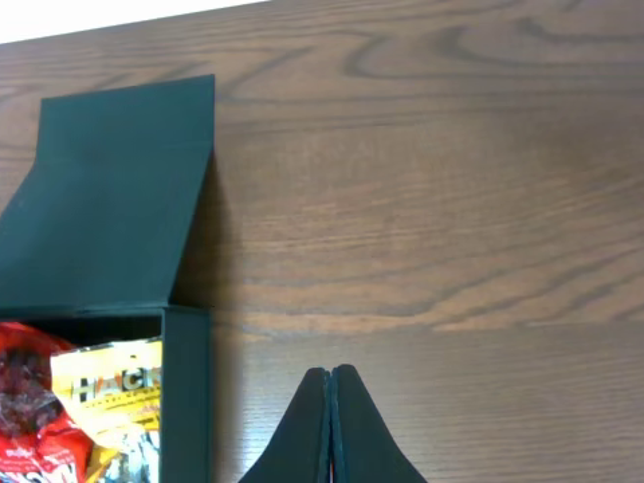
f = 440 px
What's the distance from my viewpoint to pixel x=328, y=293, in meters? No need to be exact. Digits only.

0.39

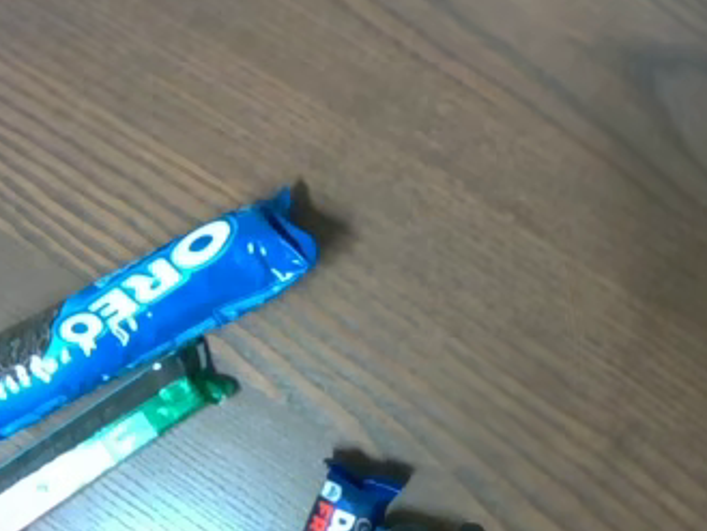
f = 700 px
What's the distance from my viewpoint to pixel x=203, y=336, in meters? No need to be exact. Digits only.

0.36

